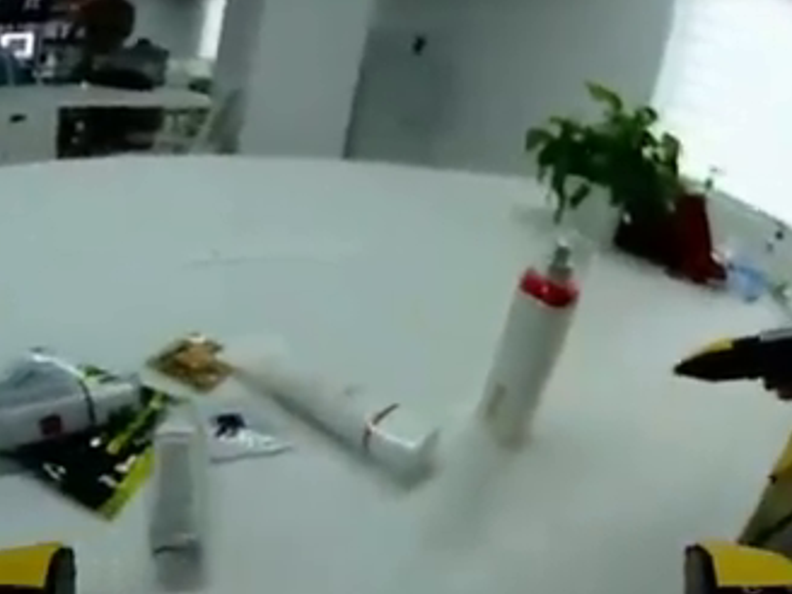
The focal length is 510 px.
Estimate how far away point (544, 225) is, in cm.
110.8
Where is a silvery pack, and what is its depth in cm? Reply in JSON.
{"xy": [39, 399], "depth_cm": 27.2}
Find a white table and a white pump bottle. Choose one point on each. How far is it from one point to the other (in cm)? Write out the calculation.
White table: pixel (324, 590), depth ~ 24.6 cm
White pump bottle: pixel (525, 358), depth ~ 36.0 cm
Gap across the image ~ 17.7 cm
Depth gap = 36.0 - 24.6 = 11.4 cm
Total distance = sqrt(gap across the image**2 + depth gap**2) = sqrt(17.7**2 + 11.4**2) = 21.1 cm
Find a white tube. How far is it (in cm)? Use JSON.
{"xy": [336, 416], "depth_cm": 35.2}
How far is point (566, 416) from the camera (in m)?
0.439
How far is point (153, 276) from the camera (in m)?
0.525
